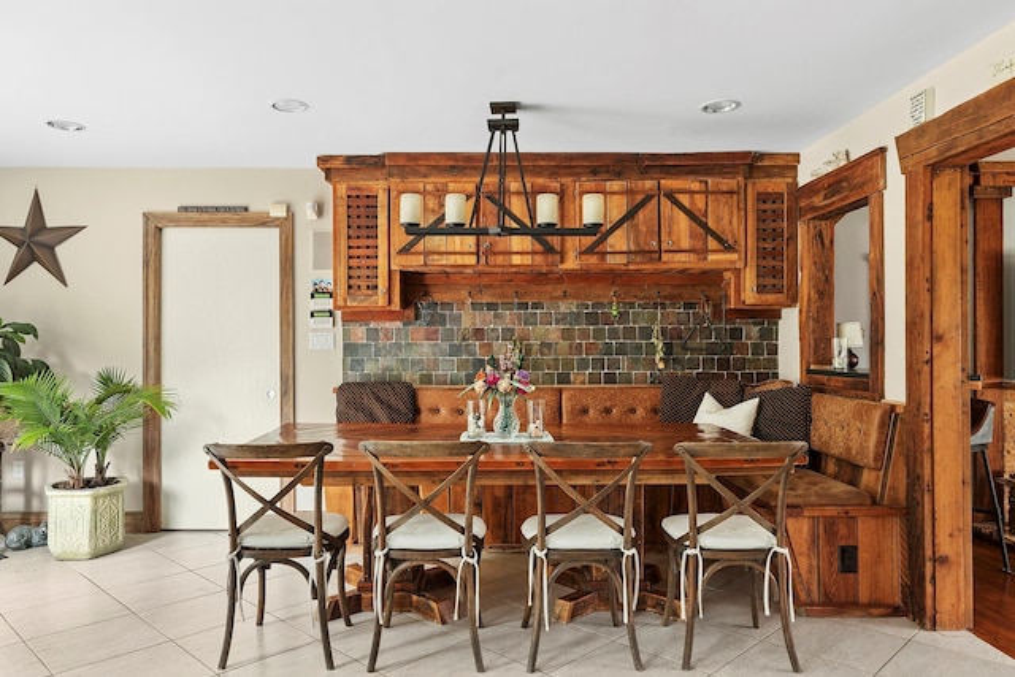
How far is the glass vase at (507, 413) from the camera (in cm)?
326.8
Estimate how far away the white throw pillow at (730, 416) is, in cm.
401.6
